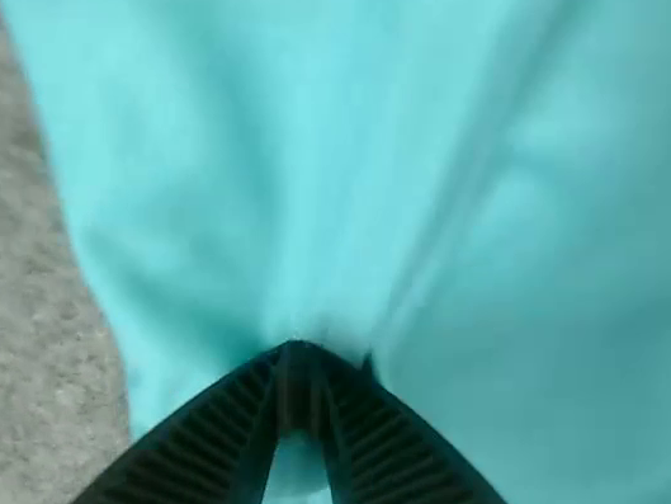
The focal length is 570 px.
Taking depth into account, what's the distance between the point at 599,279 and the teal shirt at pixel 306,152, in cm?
6.8
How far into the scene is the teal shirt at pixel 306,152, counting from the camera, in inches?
4.4
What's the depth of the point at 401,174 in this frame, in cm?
11.3
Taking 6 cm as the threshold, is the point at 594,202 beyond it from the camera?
yes
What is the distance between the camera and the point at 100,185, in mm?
115
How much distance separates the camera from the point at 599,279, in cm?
12.1
